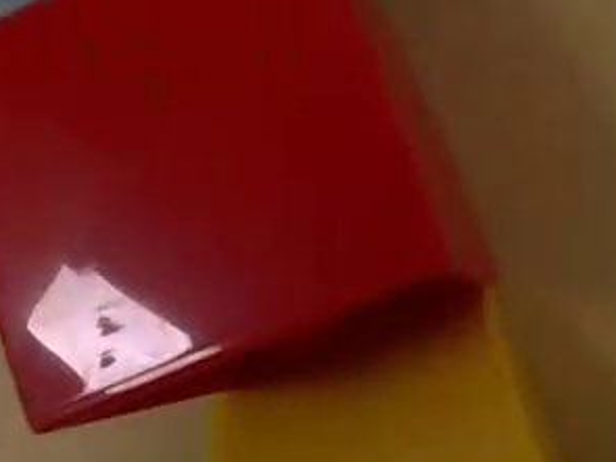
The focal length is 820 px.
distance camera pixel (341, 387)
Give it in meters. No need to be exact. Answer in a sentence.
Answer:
Seen from the camera, pixel (341, 387) lies at a depth of 0.08 m.
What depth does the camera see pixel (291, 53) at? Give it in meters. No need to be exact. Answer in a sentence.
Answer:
Pixel (291, 53) lies at roughly 0.06 m from the camera.
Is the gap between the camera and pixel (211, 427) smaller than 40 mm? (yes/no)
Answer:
no
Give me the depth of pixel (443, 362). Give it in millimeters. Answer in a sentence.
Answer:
The estimated depth of pixel (443, 362) from the camera is 76 mm.
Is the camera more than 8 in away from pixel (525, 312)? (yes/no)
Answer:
no
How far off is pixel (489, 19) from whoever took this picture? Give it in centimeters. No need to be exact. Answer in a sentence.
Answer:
In this image, the depth of pixel (489, 19) is roughly 8 cm.
